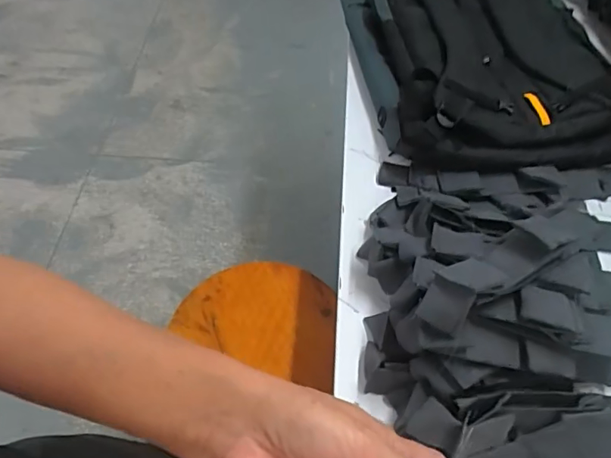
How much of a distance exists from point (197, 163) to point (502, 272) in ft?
5.293

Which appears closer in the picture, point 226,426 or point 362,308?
point 226,426

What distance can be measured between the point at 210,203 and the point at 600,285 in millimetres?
1412

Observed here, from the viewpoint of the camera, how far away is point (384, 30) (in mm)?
800

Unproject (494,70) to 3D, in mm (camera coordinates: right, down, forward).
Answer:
(276, -232, 732)

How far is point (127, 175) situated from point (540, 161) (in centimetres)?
160.9

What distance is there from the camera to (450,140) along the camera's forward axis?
64.2 centimetres

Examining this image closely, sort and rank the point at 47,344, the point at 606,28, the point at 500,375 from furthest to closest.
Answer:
the point at 606,28, the point at 500,375, the point at 47,344

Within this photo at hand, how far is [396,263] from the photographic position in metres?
0.535

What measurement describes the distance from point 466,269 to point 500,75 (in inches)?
15.83

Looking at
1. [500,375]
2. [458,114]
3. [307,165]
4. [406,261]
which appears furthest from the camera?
[307,165]

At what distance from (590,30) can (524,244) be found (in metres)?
0.634

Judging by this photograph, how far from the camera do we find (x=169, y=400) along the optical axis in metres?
0.241

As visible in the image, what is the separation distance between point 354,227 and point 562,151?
29.7 cm

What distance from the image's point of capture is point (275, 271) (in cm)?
78.7

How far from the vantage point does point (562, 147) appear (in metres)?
0.669

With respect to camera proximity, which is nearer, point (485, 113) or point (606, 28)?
point (485, 113)

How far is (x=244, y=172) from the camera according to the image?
1.933 metres

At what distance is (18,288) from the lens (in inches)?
11.03

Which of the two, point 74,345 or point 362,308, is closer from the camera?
point 74,345

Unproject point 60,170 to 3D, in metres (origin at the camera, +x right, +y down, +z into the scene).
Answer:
(-1.013, -0.241, 1.982)

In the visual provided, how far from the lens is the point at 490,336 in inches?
18.22

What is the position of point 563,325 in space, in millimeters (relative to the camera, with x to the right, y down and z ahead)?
(225, 84, 441)
